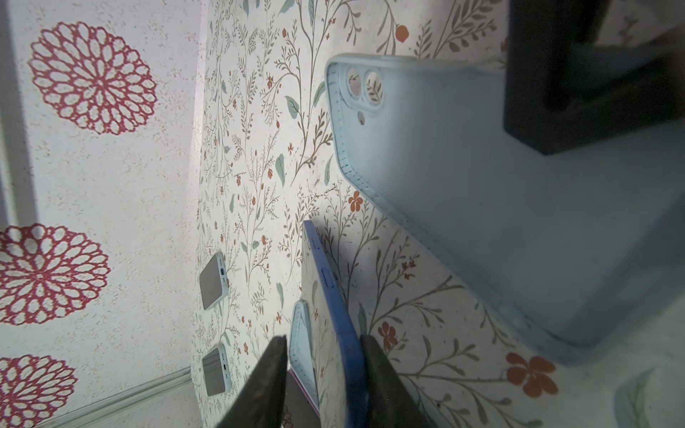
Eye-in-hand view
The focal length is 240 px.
Find how much the blue phone located at 336,345 is above or below the end effector axis, per the wrist camera. Report lengths in cm.
=> up by 0.8
How far sideways must you move the gripper to be aligned with the blue phone located at 336,345? Report lengths in cm.
=> right by 0.6
